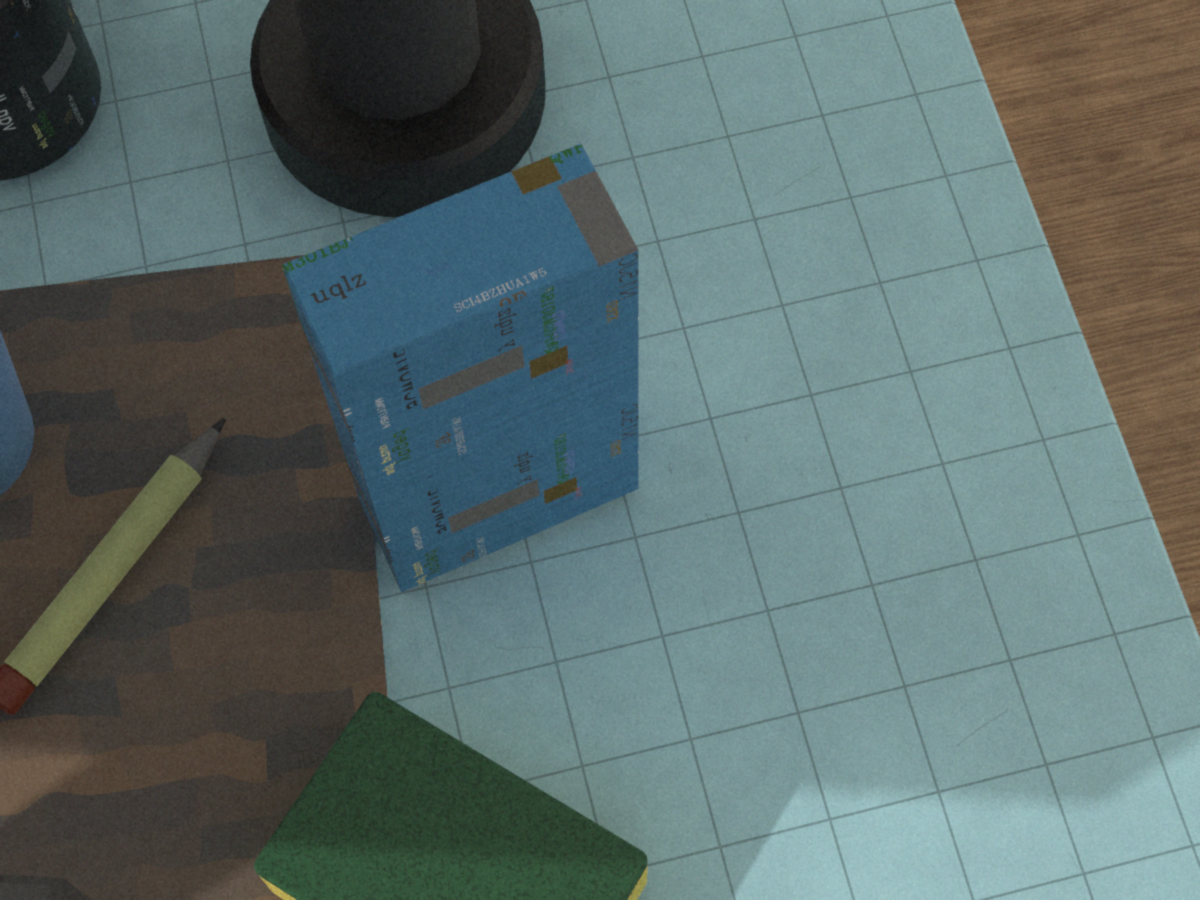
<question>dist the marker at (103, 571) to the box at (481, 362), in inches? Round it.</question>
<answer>It's about 8 inches.</answer>
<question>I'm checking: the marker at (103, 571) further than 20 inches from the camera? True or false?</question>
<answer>True</answer>
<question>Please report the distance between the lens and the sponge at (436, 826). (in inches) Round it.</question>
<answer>The camera is 25 inches from the sponge at (436, 826).</answer>
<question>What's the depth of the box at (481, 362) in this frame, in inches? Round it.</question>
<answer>23 inches from the camera.</answer>
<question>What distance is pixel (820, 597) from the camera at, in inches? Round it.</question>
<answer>Looks like 28 inches.</answer>
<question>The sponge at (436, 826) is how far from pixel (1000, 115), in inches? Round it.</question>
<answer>54 inches</answer>
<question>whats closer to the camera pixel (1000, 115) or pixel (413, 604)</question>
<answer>The nearer one is pixel (413, 604).</answer>
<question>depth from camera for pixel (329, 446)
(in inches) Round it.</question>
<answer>Estimated at 28 inches.</answer>
